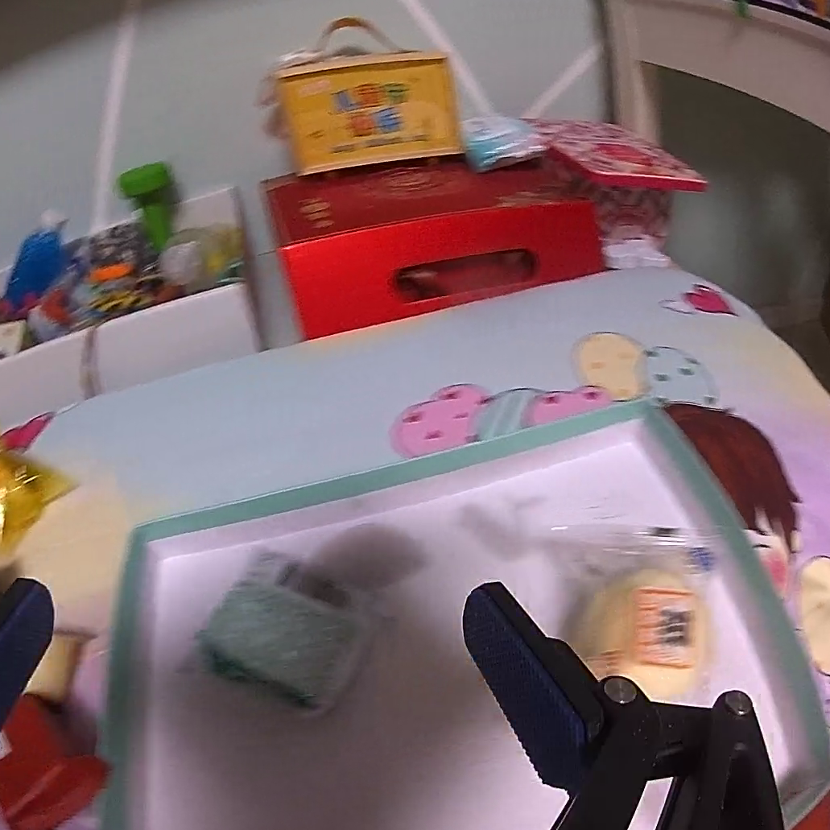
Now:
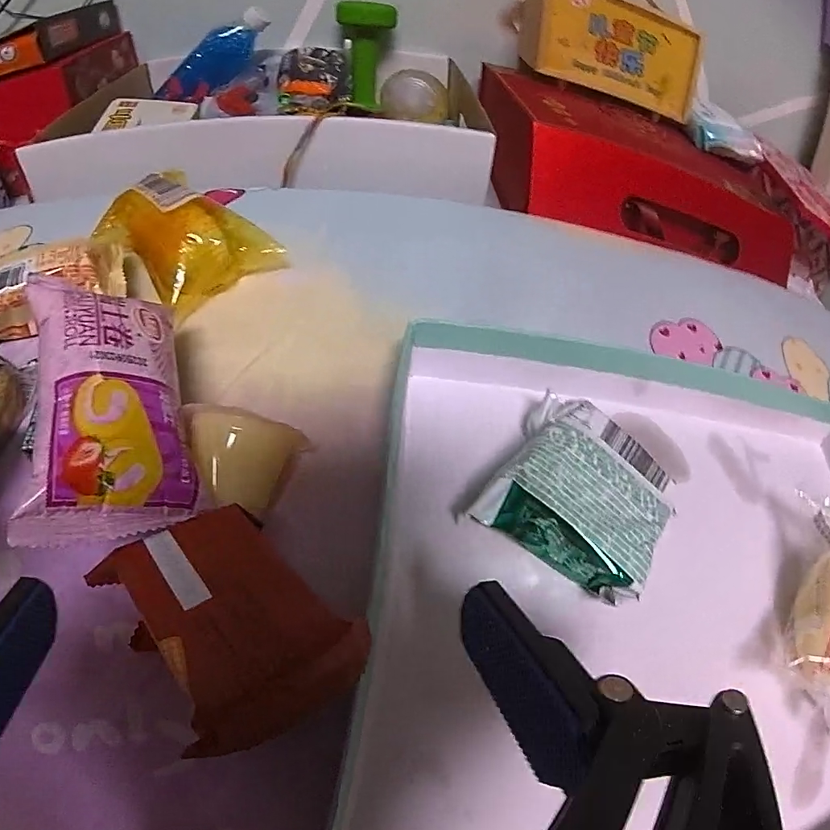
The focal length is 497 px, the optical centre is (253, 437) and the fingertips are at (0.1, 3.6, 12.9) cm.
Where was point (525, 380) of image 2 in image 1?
[244, 536]
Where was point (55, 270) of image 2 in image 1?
out of view
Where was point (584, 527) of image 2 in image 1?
[259, 664]
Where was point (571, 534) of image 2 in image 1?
[251, 671]
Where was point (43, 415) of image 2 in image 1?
out of view
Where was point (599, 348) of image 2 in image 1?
[301, 490]
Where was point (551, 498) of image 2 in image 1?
[227, 649]
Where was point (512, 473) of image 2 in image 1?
[200, 635]
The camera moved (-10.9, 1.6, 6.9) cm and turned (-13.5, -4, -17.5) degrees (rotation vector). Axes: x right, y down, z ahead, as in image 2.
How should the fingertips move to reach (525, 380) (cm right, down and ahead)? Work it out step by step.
Match in image 1: (244, 536)
Lens distortion: too large to triangulate
Estimated depth ≈ 18.9 cm
Right of the camera ≈ 11.6 cm
Down from the camera ≈ -2.4 cm
From the fingertips = (right, down, depth) - fingertips = (11.6, -2.4, 18.9) - (0.1, 3.6, 12.9) = (11.5, -6.0, 6.0) cm
Would closing now pinch that exact spot? no
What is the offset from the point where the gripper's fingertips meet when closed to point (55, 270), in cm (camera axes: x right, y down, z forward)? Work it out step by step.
Match in image 1: out of view, so can't triangulate
Estimated depth ≈ 22.6 cm
Right of the camera ≈ -10.0 cm
Down from the camera ≈ -8.4 cm
From the fingertips = (right, down, depth) - fingertips = (-10.0, -8.4, 22.6) - (0.1, 3.6, 12.9) = (-10.1, -12.0, 9.7) cm
Would closing now pinch that exact spot? no
